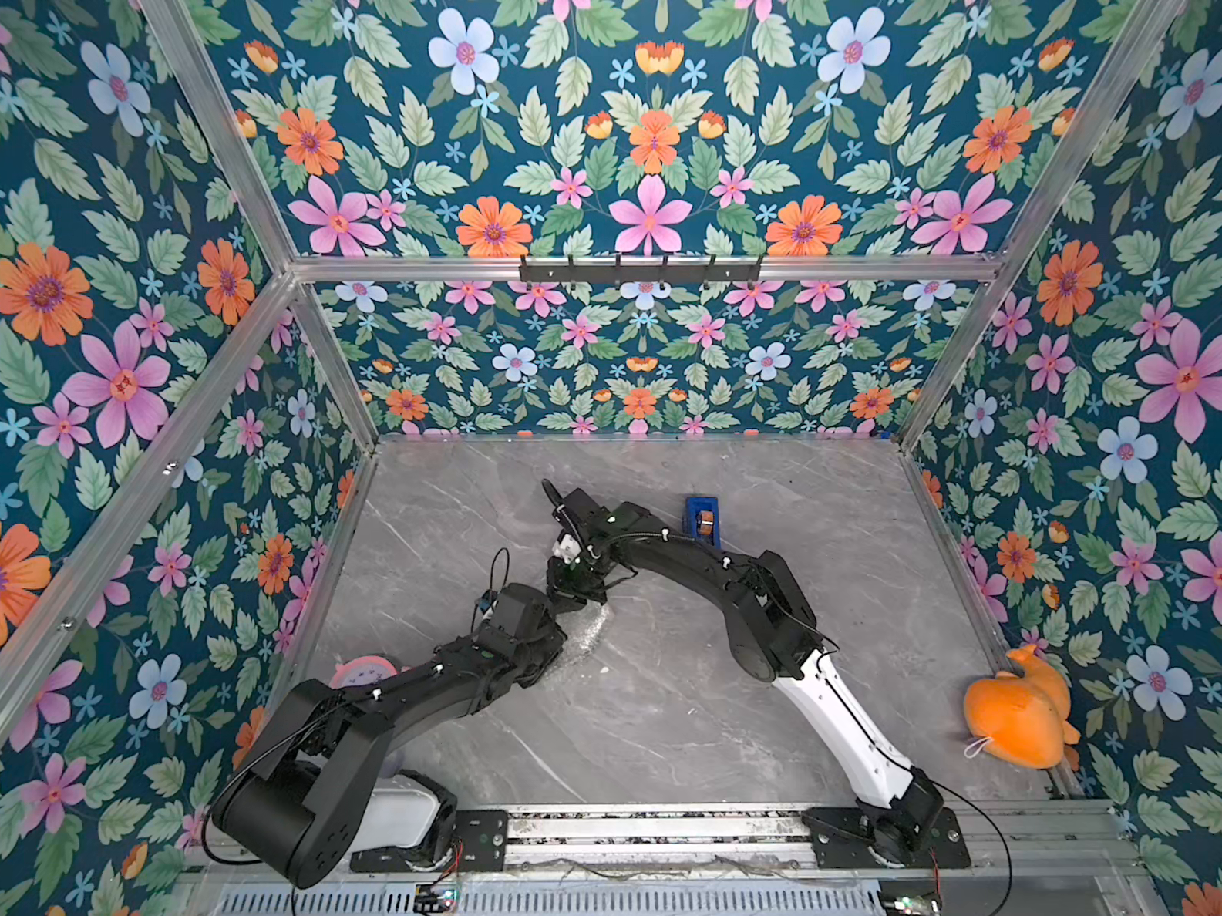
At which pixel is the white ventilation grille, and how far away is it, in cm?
(240, 900), 71.3 cm
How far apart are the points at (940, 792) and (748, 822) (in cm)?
24.7
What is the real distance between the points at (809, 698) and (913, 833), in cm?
19.2
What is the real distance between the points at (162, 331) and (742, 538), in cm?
93.7
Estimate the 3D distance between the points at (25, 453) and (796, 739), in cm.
98.2
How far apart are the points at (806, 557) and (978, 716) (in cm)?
34.9
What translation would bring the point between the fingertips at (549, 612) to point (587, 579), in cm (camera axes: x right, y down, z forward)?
6.8, -7.1, -9.1
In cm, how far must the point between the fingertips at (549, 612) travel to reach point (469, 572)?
17.4
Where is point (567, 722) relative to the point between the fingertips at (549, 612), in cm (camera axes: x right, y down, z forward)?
3.9, 14.5, -10.1
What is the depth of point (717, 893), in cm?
71.5
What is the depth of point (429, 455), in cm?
120.9
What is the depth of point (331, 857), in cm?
44.1
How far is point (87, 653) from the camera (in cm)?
61.3
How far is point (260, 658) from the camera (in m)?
0.907
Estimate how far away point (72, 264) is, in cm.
59.5
